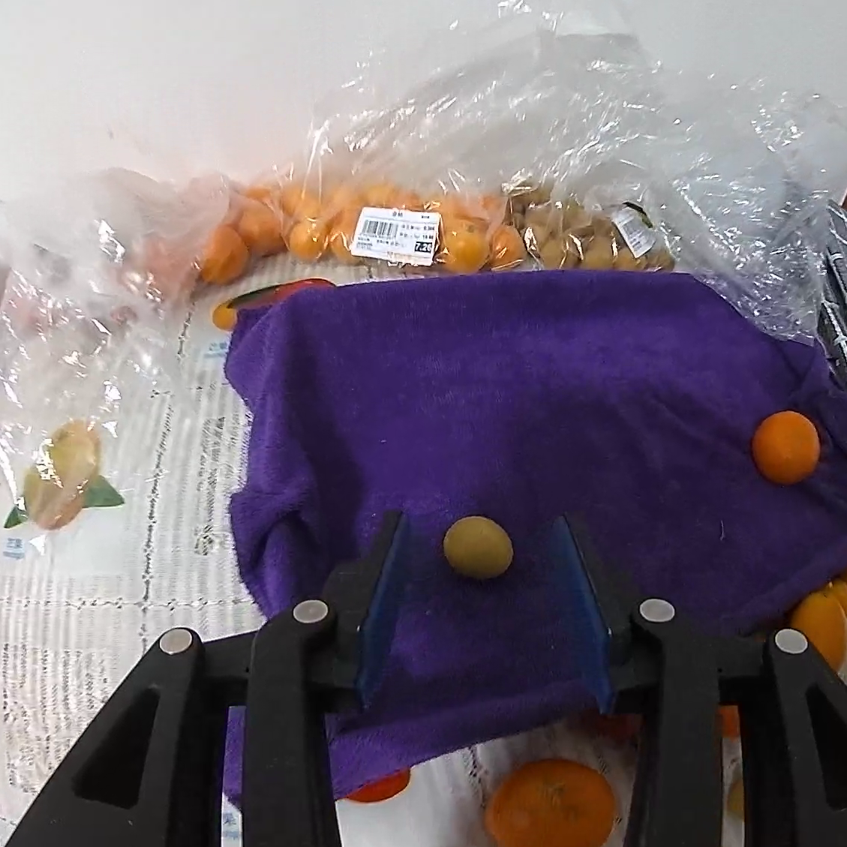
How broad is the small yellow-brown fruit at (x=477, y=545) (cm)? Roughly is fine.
3 cm or so.

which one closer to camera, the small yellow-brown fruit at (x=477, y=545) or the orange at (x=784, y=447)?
The small yellow-brown fruit, by the look of it.

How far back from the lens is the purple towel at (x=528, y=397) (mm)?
Maybe 237 mm.

